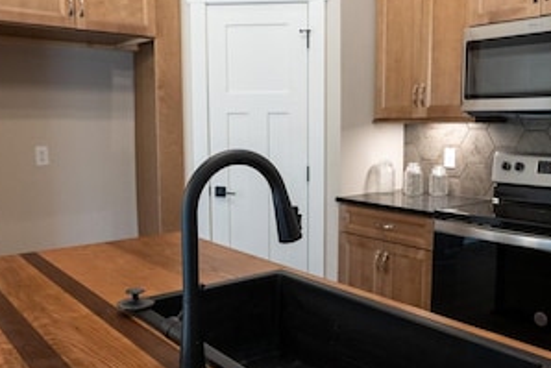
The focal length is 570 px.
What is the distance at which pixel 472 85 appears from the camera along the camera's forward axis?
9.25 ft

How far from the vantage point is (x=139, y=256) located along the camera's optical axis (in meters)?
1.88

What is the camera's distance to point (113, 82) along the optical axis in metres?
3.75

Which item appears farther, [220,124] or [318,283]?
[220,124]

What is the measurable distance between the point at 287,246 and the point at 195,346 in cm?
245

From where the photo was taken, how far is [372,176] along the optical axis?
3514mm

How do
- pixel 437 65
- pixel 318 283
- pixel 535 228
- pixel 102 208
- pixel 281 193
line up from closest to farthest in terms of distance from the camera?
pixel 281 193
pixel 318 283
pixel 535 228
pixel 437 65
pixel 102 208

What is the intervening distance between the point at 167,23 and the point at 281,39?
2.20ft

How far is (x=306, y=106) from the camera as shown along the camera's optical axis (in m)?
3.28

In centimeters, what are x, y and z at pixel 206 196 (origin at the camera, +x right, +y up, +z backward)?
(-42, -8, -353)

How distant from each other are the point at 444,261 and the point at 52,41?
258 centimetres

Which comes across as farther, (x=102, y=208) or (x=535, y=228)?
(x=102, y=208)

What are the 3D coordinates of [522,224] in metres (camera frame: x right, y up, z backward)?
(1.06, -0.17, -2.39)

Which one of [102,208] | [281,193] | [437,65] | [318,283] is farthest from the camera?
[102,208]

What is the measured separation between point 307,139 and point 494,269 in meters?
1.29

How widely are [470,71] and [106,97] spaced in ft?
7.42

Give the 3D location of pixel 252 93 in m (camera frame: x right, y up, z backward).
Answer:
(-0.13, 0.53, -3.36)

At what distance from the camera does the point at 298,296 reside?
150cm

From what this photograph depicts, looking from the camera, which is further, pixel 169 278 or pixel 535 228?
pixel 535 228

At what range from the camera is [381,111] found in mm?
3401

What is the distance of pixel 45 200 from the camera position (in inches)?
142

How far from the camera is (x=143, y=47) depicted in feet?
11.6

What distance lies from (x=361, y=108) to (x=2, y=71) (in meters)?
2.11
